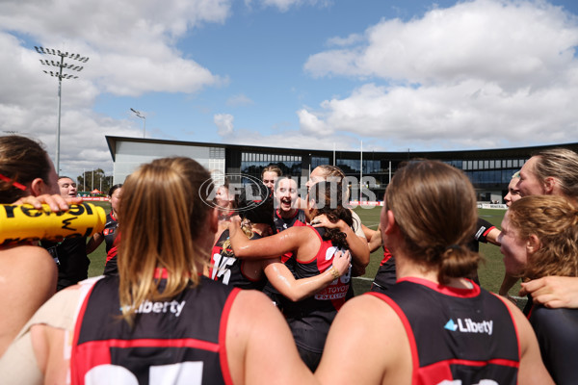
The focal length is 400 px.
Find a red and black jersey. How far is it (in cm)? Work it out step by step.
Position in the image: (318, 304)
Opposite edges: (307, 349), (324, 228)
Apparent span = sqrt((324 - 307)^2 + (349 - 228)^2) = 122 px
Actual span: about 58.0 cm
Depth = focal length * actual span / apparent span = 400 * 58.0 / 122 = 190.2 cm
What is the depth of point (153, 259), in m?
1.05
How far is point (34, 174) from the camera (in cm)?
136.2
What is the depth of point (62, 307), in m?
1.02
